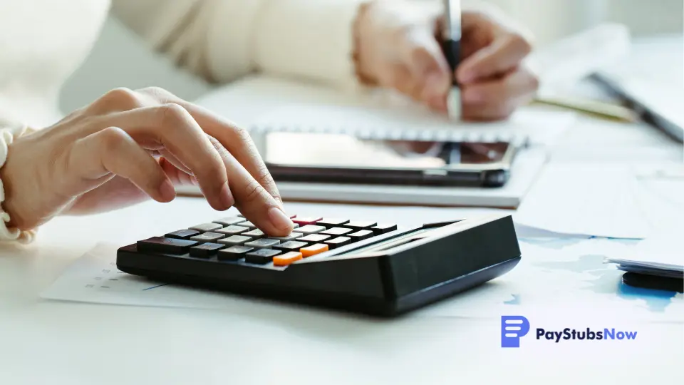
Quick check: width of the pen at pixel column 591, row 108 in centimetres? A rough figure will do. 1 cm
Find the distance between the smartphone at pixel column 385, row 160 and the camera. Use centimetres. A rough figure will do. 70 cm
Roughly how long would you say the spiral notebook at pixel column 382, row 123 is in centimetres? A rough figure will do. 24 cm
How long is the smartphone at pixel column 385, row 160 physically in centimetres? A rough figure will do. 14 cm
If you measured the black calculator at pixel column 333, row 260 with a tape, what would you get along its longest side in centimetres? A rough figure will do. 17 cm
